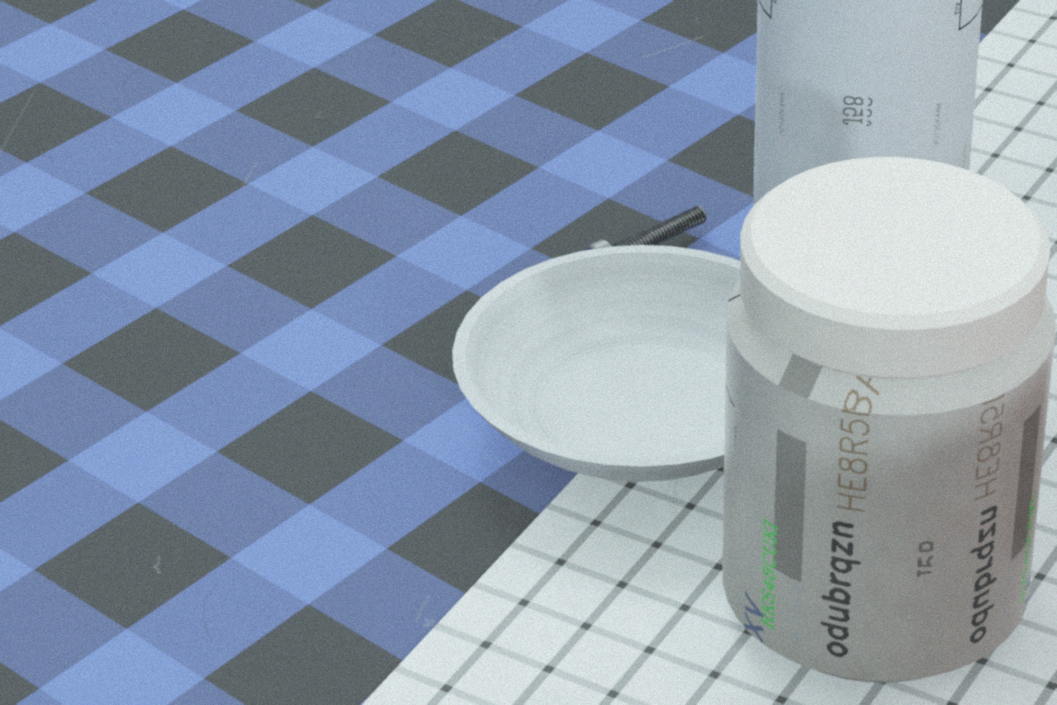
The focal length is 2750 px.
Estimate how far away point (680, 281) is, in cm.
66.7
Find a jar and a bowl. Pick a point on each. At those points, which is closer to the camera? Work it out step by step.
Jar: at (885, 418), depth ~ 52.3 cm
Bowl: at (606, 361), depth ~ 65.8 cm
Comparison: 52.3 < 65.8
Closer: jar
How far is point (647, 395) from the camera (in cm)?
64.7
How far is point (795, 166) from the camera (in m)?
0.65
